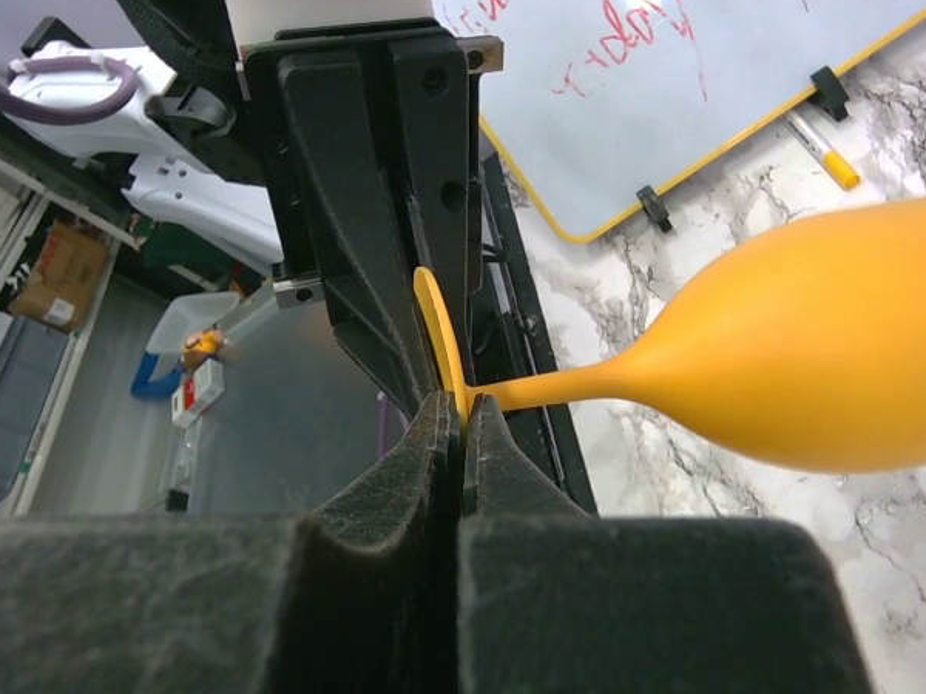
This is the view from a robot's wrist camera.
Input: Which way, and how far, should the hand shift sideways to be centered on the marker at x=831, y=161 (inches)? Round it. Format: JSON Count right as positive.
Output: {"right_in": 10}
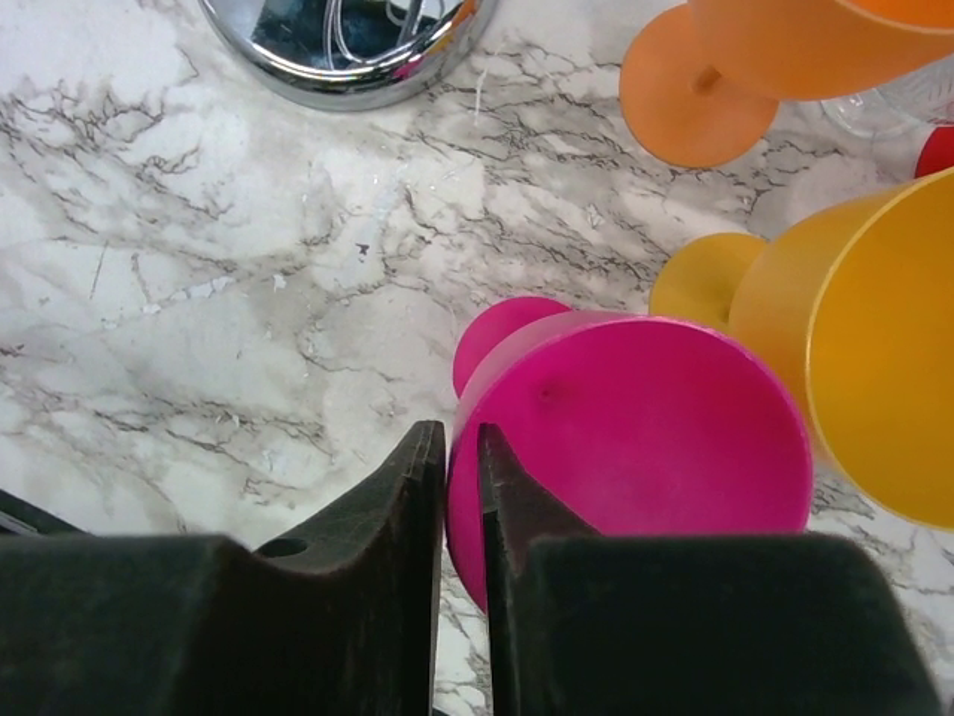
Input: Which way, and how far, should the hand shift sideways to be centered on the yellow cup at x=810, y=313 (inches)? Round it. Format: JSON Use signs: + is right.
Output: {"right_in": 3}
